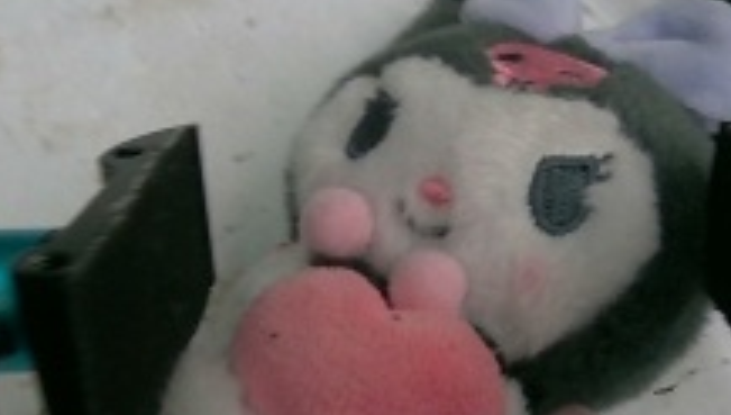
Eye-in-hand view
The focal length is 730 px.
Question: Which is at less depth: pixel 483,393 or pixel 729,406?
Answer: pixel 483,393

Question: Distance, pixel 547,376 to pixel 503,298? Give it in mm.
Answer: 13

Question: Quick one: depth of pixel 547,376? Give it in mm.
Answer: 92

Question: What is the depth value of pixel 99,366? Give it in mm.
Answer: 68

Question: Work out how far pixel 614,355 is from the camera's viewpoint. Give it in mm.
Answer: 94

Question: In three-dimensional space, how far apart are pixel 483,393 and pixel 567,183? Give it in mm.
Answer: 28

